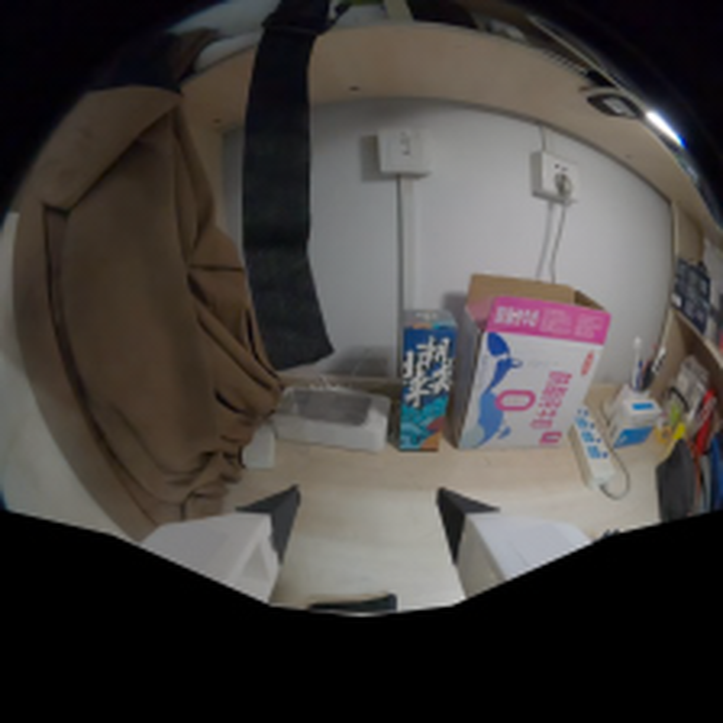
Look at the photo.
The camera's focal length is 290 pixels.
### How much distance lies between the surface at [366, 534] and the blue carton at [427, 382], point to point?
~0.233 m.

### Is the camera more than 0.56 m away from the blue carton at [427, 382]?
No.

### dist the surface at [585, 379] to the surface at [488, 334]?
~0.205 m.

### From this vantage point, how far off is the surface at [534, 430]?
~0.418 m.

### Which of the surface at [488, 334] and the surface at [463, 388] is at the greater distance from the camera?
The surface at [463, 388].

